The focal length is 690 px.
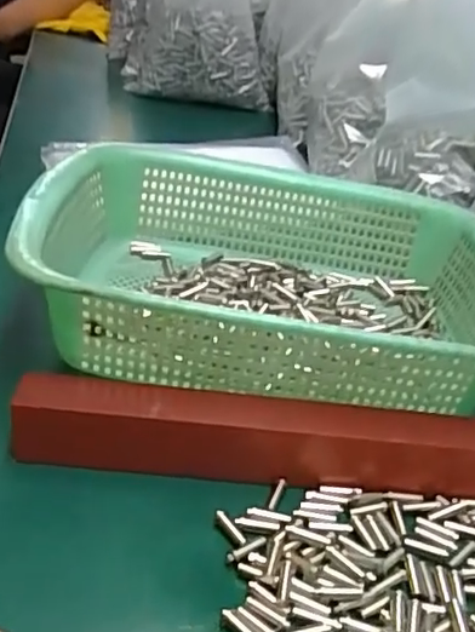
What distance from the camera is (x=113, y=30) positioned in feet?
3.468

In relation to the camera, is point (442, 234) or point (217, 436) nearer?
point (217, 436)

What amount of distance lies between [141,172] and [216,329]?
20.5 centimetres

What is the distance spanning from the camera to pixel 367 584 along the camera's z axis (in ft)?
0.980

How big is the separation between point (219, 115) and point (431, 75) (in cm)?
40.3

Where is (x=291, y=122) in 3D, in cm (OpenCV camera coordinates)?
(6.2, -22.0, 79.6)

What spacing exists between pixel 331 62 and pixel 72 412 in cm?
54.3

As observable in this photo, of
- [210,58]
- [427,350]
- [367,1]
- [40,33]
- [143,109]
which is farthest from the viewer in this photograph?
[40,33]

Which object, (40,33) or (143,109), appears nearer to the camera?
(143,109)

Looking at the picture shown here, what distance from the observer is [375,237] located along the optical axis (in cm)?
52.7

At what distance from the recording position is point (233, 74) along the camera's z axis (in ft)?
2.821

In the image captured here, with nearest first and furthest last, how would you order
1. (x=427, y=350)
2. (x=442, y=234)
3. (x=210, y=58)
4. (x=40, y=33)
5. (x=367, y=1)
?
(x=427, y=350) → (x=442, y=234) → (x=367, y=1) → (x=210, y=58) → (x=40, y=33)

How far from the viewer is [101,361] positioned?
36.9 cm

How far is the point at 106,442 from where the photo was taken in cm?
33.8

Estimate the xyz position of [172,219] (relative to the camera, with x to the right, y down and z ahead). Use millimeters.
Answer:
(-49, -73, 529)

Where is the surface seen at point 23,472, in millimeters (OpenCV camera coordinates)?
(-108, 80, 348)

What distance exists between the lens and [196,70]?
2.798 ft

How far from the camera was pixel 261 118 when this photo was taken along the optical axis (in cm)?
90.7

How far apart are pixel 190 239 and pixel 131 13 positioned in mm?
609

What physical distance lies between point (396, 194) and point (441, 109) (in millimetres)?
87

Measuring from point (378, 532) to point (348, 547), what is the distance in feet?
0.071

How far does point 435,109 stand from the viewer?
1.824ft

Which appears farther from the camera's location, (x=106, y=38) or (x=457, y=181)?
(x=106, y=38)
